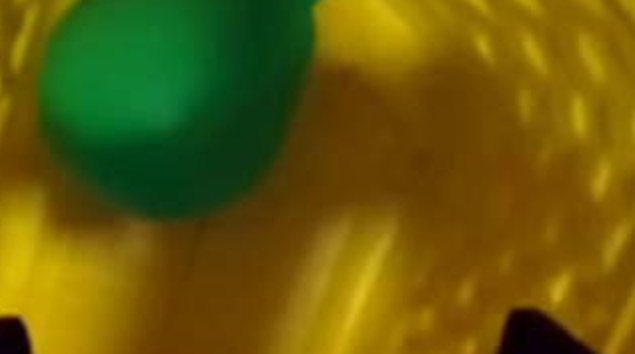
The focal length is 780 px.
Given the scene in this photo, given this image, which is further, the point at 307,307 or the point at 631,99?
the point at 307,307

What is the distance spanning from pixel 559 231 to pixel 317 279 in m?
0.085

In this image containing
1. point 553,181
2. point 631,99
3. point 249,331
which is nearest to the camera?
point 631,99

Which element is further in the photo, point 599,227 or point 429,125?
point 429,125

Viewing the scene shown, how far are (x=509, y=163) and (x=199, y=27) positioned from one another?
3.82 inches

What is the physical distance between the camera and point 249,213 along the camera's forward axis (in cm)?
24.3

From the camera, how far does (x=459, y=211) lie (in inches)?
9.44

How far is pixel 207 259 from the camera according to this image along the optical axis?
0.798ft

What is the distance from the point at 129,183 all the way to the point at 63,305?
0.065 m

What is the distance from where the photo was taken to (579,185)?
197mm

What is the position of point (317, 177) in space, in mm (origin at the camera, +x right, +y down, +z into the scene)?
(0, 0, 245)

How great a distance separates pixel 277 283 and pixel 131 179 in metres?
0.072

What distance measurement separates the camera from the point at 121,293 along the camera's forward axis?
0.788 feet

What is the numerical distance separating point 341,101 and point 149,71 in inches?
2.80

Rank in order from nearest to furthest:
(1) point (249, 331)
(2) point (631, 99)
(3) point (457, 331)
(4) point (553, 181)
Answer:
(2) point (631, 99), (4) point (553, 181), (3) point (457, 331), (1) point (249, 331)

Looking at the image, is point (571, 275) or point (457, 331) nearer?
point (571, 275)

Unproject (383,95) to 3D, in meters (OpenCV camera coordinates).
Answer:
(0.021, -0.026, 0.242)

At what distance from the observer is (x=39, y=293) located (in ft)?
0.771

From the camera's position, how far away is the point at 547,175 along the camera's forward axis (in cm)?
20.8

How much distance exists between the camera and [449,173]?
0.801ft

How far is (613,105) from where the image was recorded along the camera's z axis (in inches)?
7.19

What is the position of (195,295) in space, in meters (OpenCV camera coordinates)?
(-0.039, 0.038, 0.245)

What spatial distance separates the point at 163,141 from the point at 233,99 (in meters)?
0.021
